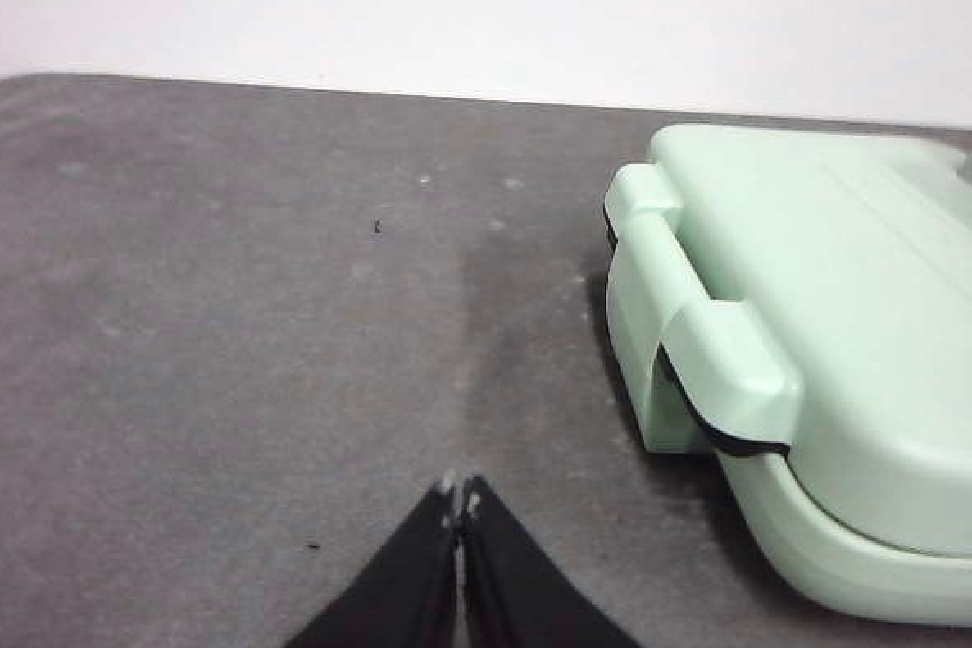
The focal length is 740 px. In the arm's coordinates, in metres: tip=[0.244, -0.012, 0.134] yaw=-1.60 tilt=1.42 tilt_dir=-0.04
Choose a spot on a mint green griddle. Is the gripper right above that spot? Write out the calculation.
Mint green griddle: pixel (792, 273)
Where the gripper would land: below the image
Offset right in the image ≈ 0.115 m
Offset up in the image ≈ 0.140 m
Image right, in the arm's axes = (cos(yaw), sin(yaw)) = (cos(-1.60), sin(-1.60)) = (-0.029, -1.000)
Image up, in the arm's axes = (-sin(yaw), cos(yaw)) = (1.000, -0.029)
Move = offset right × image right + offset up × image up = 0.115 × (-0.029, -1.000) + 0.140 × (1.000, -0.029) = (0.137, -0.119) m
New position = tip + move = (0.244, -0.012) + (0.137, -0.119) = (0.381, -0.131) m
Length of the move = √(0.137² + (-0.119)²) = 0.181 m
Lined up (within 0.02 m)? 0.181 ≥ 0.02, so no
